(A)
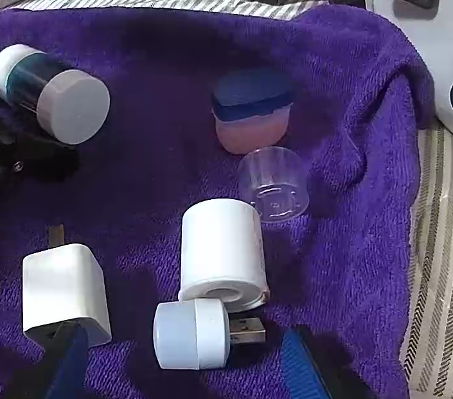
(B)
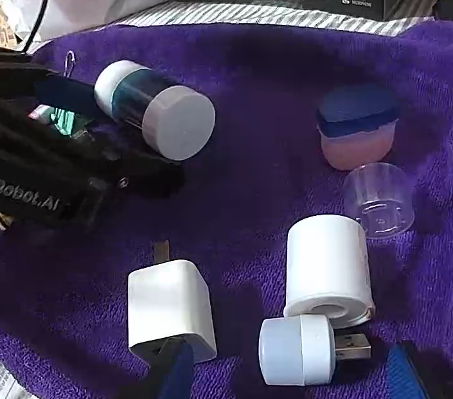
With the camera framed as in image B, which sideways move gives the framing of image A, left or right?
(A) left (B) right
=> (B) right
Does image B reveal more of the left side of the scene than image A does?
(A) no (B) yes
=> (B) yes
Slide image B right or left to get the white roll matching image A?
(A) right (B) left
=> (B) left
